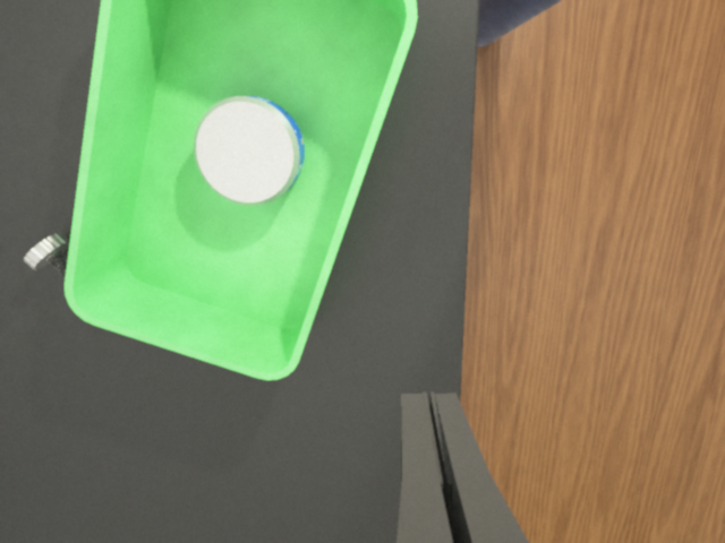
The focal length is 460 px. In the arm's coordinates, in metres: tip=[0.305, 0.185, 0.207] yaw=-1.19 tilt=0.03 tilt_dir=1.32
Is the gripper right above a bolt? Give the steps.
Bolt: pixel (50, 253)
Spot straight below the gripper: (398, 207)
Offset right in the picture: about -0.310 m
Offset up in the picture: about -0.031 m
Picture right, in the arm's axes = (cos(yaw), sin(yaw)) = (cos(-1.19), sin(-1.19)) = (0.372, -0.928)
Picture up, in the arm's axes = (-sin(yaw), cos(yaw)) = (0.928, 0.372)
Move = offset right * picture right + offset up * picture up = -0.310 * (0.372, -0.928) + (-0.031) * (0.928, 0.372) = (-0.144, 0.276) m
New position = tip + move = (0.305, 0.185) + (-0.144, 0.276) = (0.161, 0.461) m
Distance to move = sqrt((-0.144)^2 + 0.276^2) = 0.311 m
Lined up (within 0.02 m)? 0.311 >= 0.02, so no
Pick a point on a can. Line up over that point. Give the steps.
Can: pixel (248, 149)
Spot straight below the gripper: (398, 207)
Offset right in the picture: about -0.118 m
Offset up in the picture: about 0.056 m
Picture right, in the arm's axes = (cos(yaw), sin(yaw)) = (cos(-1.19), sin(-1.19)) = (0.372, -0.928)
Picture up, in the arm's axes = (-sin(yaw), cos(yaw)) = (0.928, 0.372)
Move = offset right * picture right + offset up * picture up = -0.118 * (0.372, -0.928) + 0.056 * (0.928, 0.372) = (0.008, 0.130) m
New position = tip + move = (0.305, 0.185) + (0.008, 0.130) = (0.313, 0.315) m
Distance to move = sqrt(0.008^2 + 0.130^2) = 0.130 m
Lined up already (within 0.02 m)? 0.130 >= 0.02, so no
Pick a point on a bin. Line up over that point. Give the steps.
Bin: pixel (156, 198)
Spot straight below the gripper: (398, 207)
Offset right in the picture: about -0.217 m
Offset up in the picture: about 0.013 m
Picture right, in the arm's axes = (cos(yaw), sin(yaw)) = (cos(-1.19), sin(-1.19)) = (0.372, -0.928)
Picture up, in the arm's axes = (-sin(yaw), cos(yaw)) = (0.928, 0.372)
Move = offset right * picture right + offset up * picture up = -0.217 * (0.372, -0.928) + 0.013 * (0.928, 0.372) = (-0.069, 0.206) m
New position = tip + move = (0.305, 0.185) + (-0.069, 0.206) = (0.236, 0.391) m
Distance to move = sqrt((-0.069)^2 + 0.206^2) = 0.217 m
Lined up already (within 0.02 m)? 0.217 >= 0.02, so no
